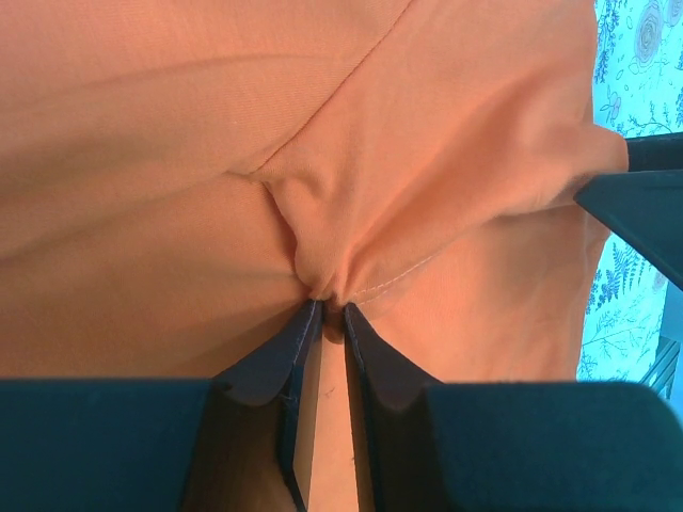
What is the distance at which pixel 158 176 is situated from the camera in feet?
0.328

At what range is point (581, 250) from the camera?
0.250 metres

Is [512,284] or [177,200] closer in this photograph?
[177,200]

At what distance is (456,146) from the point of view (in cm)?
16.1

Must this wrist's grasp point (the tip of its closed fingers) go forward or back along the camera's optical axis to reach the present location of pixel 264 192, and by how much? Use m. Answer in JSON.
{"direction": "back", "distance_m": 0.024}

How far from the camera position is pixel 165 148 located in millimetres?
98

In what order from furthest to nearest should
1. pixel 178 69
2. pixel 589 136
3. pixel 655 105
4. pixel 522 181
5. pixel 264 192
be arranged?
pixel 655 105 → pixel 589 136 → pixel 522 181 → pixel 264 192 → pixel 178 69

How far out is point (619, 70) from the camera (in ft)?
0.819

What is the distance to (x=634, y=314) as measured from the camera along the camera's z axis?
0.378 meters

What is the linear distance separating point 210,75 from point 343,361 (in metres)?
0.112

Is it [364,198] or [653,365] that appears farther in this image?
[653,365]

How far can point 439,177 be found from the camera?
0.157 metres

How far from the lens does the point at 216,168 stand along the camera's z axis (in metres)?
0.106

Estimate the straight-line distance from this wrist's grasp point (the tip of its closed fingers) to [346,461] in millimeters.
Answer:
79

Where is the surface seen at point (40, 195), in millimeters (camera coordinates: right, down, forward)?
(-64, -14, 90)

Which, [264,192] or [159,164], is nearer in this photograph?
[159,164]

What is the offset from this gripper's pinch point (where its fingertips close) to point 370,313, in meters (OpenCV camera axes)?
(0.016, 0.002, 0.009)

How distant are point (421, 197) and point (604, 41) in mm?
174

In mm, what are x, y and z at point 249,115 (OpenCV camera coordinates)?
(-21, -36, 105)

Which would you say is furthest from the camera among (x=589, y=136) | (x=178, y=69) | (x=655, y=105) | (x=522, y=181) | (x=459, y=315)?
(x=655, y=105)

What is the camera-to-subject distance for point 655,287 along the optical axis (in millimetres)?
396

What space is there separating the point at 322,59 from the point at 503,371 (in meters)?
0.205

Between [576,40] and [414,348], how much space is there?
155 millimetres

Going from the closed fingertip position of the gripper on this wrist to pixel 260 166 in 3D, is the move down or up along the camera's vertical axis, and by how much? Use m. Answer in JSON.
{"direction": "up", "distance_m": 0.044}

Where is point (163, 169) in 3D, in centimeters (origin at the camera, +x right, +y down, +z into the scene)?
(-4.0, -2.2, 10.0)

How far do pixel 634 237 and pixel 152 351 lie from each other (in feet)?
0.558

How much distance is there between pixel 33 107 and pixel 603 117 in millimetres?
287
